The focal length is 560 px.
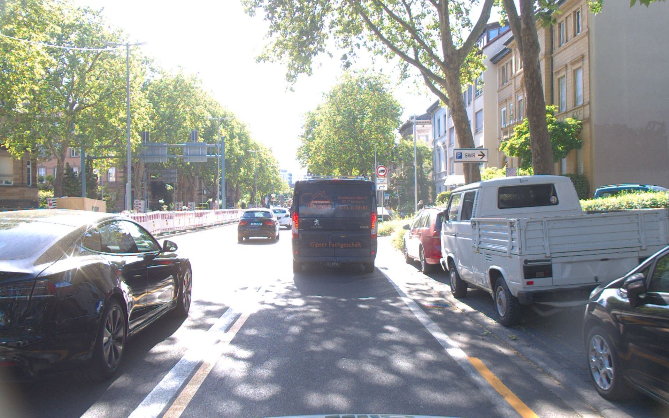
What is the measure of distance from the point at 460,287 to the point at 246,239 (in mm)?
17714

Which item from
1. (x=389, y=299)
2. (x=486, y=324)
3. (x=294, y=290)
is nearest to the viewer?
(x=486, y=324)

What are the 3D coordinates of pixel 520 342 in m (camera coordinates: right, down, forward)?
(2.04, 1.48, 6.35)

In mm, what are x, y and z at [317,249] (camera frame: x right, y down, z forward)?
(-501, 950, 12684)

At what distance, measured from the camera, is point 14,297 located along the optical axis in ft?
12.7

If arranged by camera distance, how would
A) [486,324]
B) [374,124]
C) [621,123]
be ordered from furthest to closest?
[374,124] > [621,123] > [486,324]

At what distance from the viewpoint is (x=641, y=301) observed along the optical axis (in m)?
3.93

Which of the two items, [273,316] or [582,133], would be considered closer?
[273,316]

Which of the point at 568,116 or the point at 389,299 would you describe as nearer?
the point at 389,299

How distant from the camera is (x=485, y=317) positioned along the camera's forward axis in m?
7.77

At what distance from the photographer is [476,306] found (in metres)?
8.67

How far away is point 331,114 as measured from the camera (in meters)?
72.0

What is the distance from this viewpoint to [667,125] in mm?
28725

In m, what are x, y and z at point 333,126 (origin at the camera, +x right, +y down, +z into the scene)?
(-0.75, -9.08, 68.23)

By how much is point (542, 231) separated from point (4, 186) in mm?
52118

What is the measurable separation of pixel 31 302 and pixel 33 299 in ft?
0.44

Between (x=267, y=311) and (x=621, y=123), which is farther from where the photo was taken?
(x=621, y=123)

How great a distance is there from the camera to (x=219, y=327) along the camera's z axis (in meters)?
7.14

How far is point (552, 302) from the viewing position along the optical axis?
21.4 feet

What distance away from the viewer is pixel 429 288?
10916mm

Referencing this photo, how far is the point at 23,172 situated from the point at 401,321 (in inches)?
2011

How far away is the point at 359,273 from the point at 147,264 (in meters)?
7.38

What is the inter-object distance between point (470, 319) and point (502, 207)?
5.52 feet
